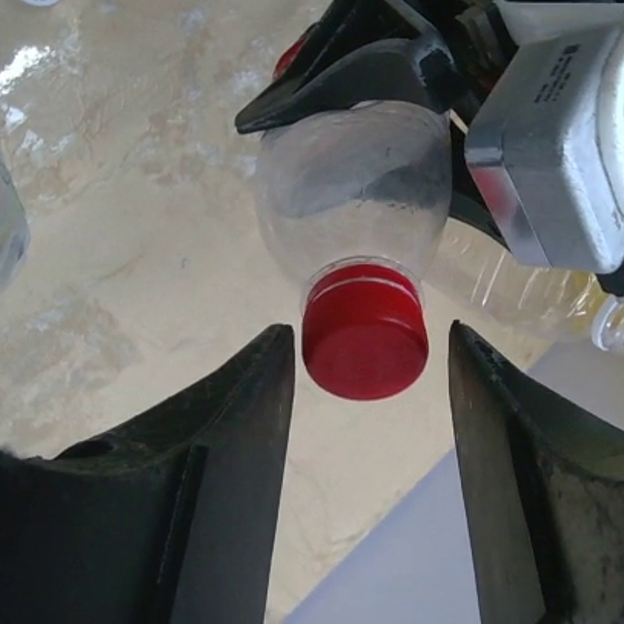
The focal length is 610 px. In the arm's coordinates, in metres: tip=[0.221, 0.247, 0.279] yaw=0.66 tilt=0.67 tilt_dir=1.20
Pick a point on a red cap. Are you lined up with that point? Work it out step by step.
Red cap: pixel (365, 335)
Going straight down, the gripper lands at: (369, 337)
Offset right in the image ≈ -0.002 m
Offset up in the image ≈ 0.003 m
Image right, in the arm's axes = (cos(yaw), sin(yaw)) = (cos(0.66), sin(0.66)) = (0.790, 0.613)
Image up, in the arm's axes = (-sin(yaw), cos(yaw)) = (-0.613, 0.790)
Move = offset right · image right + offset up · image up = -0.002 · (0.790, 0.613) + 0.003 · (-0.613, 0.790) = (-0.003, 0.001) m
Target = tip + move = (0.221, 0.247) + (-0.003, 0.001) = (0.218, 0.248) m
Distance to move = √((-0.003)² + 0.001²) = 0.003 m
Lined up (within 0.02 m)? 0.003 < 0.02, so yes
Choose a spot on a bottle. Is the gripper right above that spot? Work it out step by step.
Bottle: pixel (351, 185)
Going straight down, the gripper lands at: (369, 337)
Offset right in the image ≈ 0.022 m (as if seen from straight overhead; perspective puts the point's pixel left of the landing spot)
Offset up in the image ≈ 0.020 m
Image right, in the arm's axes = (cos(yaw), sin(yaw)) = (cos(0.66), sin(0.66)) = (0.790, 0.613)
Image up, in the arm's axes = (-sin(yaw), cos(yaw)) = (-0.613, 0.790)
Move = offset right · image right + offset up · image up = 0.022 · (0.790, 0.613) + 0.020 · (-0.613, 0.790) = (0.005, 0.029) m
Target = tip + move = (0.221, 0.247) + (0.005, 0.029) = (0.226, 0.276) m
Distance to move = √(0.005² + 0.029²) = 0.029 m
Lined up (within 0.02 m)? 0.029 ≥ 0.02, so no
